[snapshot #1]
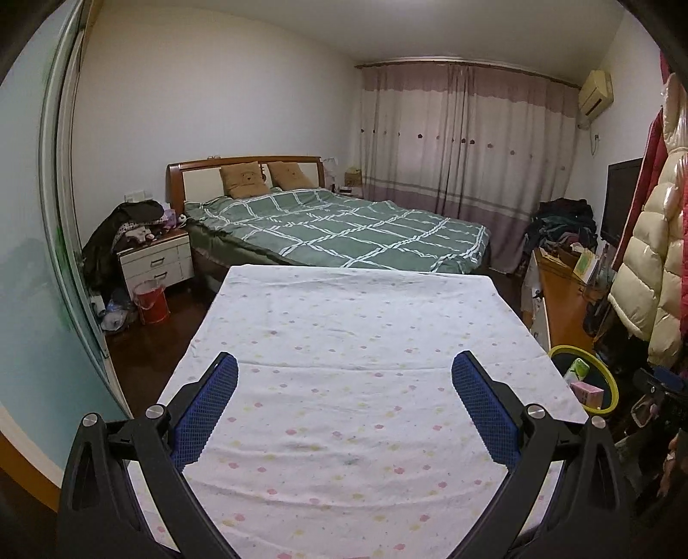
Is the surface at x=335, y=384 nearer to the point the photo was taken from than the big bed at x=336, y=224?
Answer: Yes
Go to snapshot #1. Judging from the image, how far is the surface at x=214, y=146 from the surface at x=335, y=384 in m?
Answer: 2.48 m
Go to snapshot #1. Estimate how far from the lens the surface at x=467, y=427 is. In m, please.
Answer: 0.26 m
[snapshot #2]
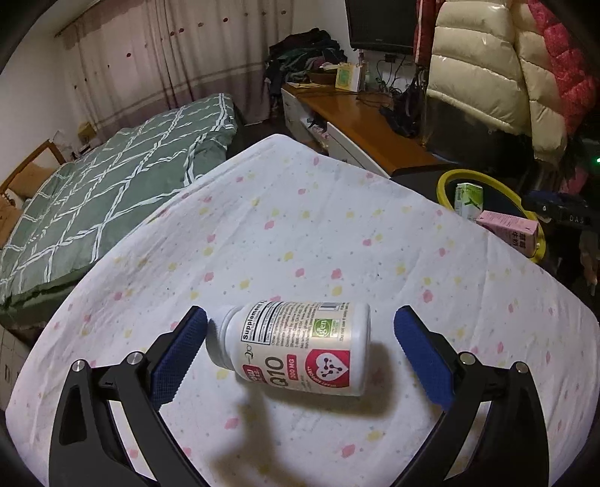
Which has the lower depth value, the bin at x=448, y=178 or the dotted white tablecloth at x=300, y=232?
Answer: The dotted white tablecloth
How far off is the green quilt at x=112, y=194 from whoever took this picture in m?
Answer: 0.67 m
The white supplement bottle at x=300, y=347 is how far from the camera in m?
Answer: 0.09 m
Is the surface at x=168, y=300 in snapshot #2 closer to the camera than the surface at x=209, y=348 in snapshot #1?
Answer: Yes
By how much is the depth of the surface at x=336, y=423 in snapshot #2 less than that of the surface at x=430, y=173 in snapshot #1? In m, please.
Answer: 2.85 m
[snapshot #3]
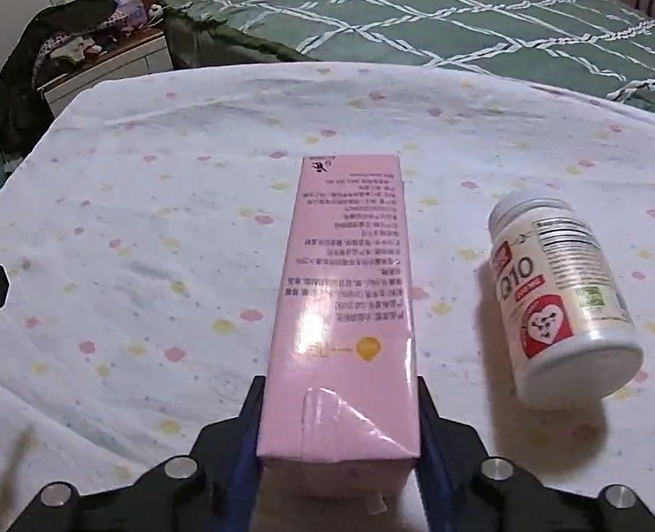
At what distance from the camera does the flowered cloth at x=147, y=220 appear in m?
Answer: 0.23 m
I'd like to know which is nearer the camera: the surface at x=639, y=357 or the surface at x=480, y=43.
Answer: The surface at x=639, y=357
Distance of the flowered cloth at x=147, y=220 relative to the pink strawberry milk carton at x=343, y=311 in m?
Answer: 0.17 m
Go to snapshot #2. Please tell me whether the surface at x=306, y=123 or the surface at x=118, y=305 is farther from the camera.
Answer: The surface at x=306, y=123
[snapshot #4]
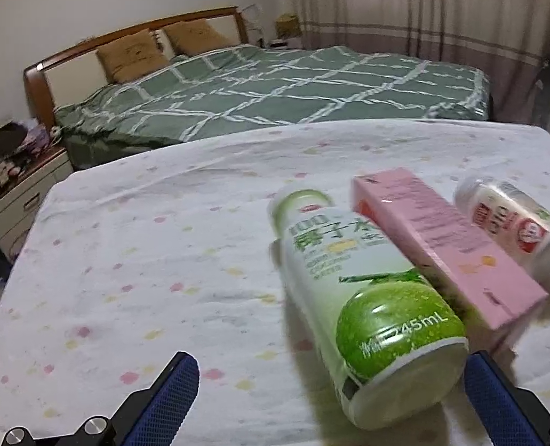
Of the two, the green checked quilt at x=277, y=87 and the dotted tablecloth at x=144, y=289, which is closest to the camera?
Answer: The dotted tablecloth
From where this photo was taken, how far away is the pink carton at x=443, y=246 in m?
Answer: 0.13 m
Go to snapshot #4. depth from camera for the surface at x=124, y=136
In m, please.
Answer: 1.18 m
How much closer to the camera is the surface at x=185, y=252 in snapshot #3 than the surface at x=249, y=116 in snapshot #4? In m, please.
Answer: 0.82 m
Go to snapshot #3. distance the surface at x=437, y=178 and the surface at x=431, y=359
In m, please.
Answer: 0.12 m
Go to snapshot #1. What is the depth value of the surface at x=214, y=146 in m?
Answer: 2.01 m
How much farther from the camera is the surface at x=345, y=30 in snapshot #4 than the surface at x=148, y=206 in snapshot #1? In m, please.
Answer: 1.20 m
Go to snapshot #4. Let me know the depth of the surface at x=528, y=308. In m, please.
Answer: 0.10 m
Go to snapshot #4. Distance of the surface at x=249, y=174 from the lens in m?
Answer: 0.30 m
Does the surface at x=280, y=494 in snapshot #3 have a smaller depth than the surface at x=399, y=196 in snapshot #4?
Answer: Yes
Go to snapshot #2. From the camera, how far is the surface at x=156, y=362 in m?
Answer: 0.06 m
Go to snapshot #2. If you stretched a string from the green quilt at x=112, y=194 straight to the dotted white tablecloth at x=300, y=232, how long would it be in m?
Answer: 0.89 m
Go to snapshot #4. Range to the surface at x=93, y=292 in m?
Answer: 0.21 m
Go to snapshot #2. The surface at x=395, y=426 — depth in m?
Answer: 0.10 m
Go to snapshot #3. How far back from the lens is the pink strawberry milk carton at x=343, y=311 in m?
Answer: 0.12 m
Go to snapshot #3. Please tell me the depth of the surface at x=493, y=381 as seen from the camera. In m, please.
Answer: 0.15 m
